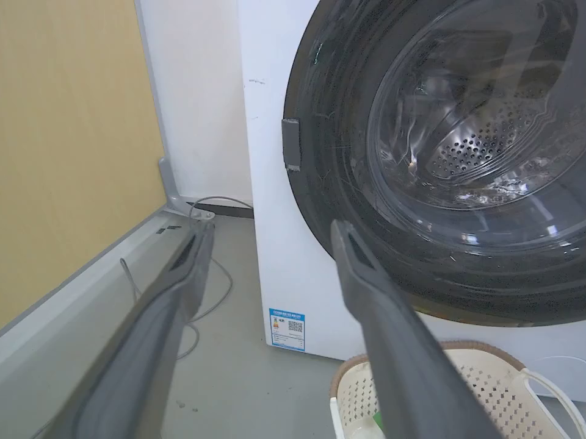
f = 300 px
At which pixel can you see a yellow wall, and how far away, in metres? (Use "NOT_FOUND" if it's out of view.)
(11, 152), 0.562 metres
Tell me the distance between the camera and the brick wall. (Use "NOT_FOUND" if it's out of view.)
NOT_FOUND
